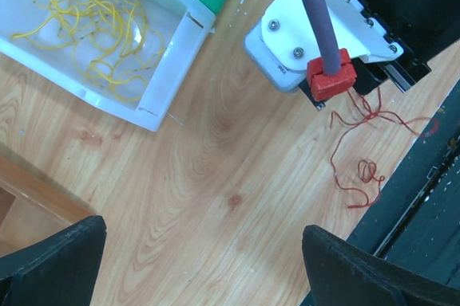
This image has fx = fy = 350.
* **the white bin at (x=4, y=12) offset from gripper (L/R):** 18.6 cm left.
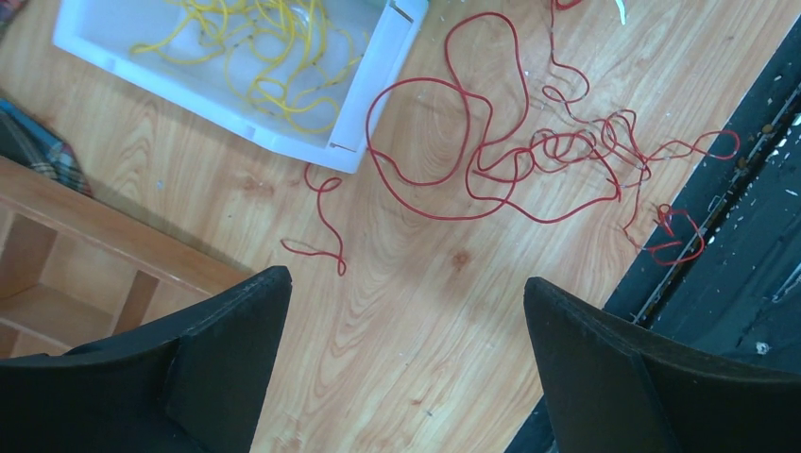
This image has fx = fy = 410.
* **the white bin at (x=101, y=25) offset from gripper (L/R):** 18.6 cm left.
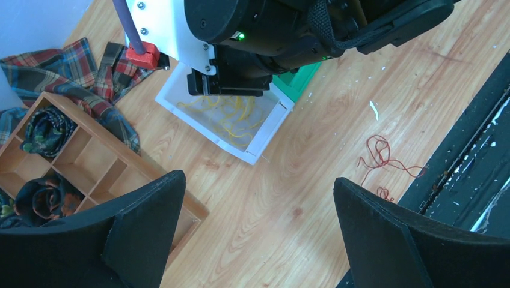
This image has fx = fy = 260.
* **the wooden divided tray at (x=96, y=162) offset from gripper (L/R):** 30.0 cm left.
